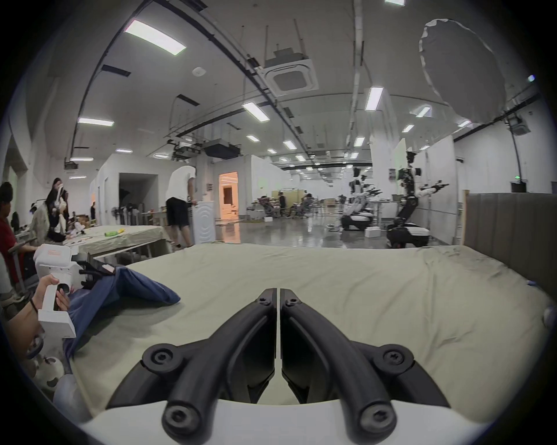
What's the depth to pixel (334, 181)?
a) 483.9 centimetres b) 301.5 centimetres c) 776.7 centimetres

c)

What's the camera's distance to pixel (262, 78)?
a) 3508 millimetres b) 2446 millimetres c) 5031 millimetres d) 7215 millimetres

b)

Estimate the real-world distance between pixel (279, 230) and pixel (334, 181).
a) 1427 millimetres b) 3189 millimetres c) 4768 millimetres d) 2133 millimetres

c)

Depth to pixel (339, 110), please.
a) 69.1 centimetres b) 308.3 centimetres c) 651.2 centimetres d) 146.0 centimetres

c)

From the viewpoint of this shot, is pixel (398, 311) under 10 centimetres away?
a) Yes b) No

b)

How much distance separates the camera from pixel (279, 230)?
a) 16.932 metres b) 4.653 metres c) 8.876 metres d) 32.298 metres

b)

